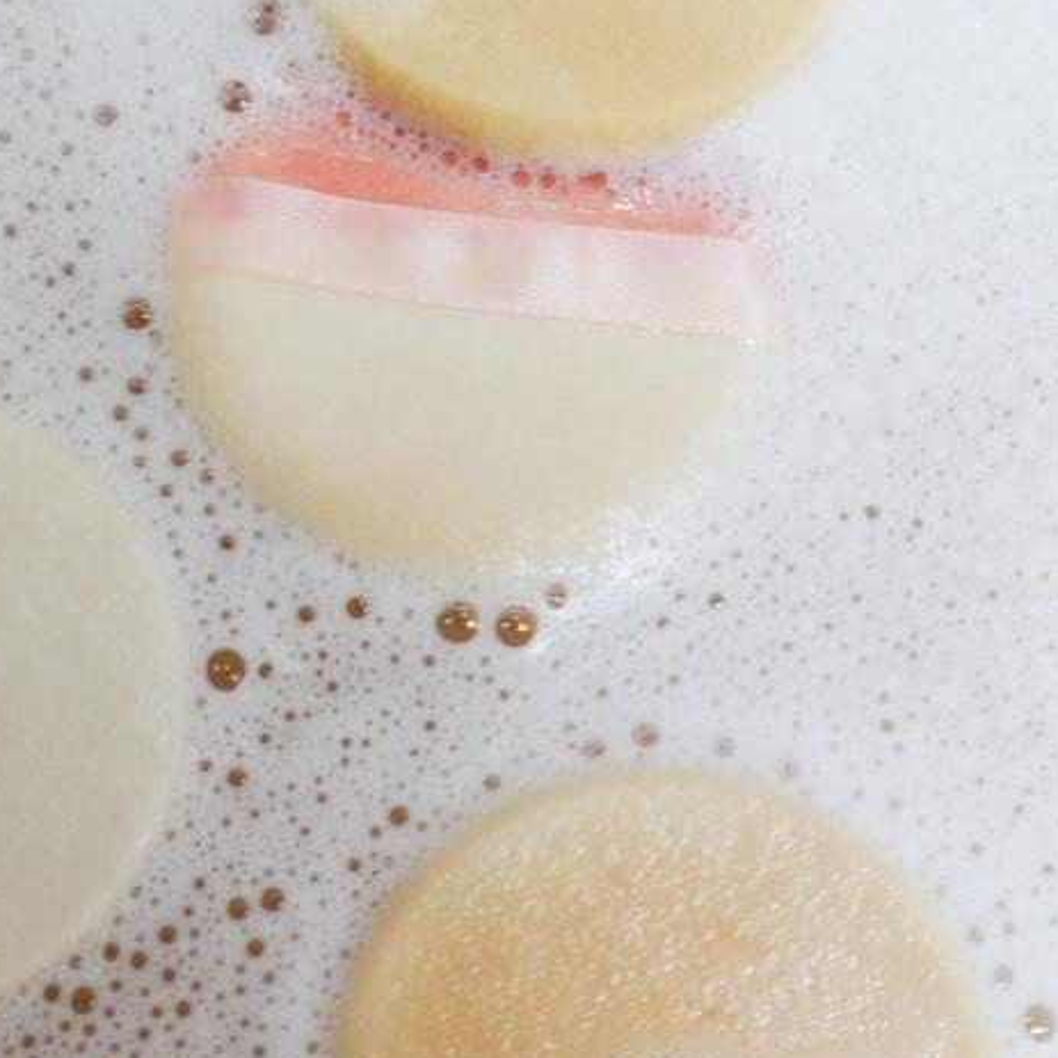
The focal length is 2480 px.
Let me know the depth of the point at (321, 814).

213 mm

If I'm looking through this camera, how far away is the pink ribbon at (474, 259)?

217 mm

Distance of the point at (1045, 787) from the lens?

217 mm

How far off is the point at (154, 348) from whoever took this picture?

220 mm

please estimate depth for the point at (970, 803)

216 mm

